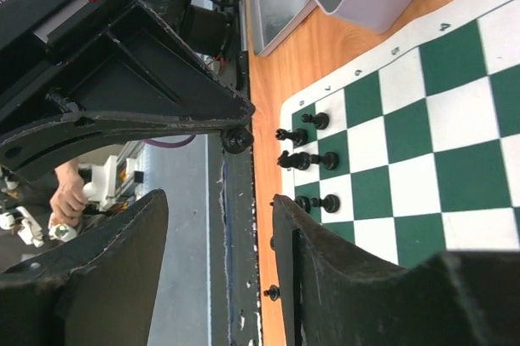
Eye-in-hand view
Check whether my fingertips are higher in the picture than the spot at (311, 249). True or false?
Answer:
True.
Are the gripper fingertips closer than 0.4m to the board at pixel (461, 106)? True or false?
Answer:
True.
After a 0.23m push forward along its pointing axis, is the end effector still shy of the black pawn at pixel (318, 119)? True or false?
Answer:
False.
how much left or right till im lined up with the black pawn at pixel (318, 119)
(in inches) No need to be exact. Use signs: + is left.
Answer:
-3
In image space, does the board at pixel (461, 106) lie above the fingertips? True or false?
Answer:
True.
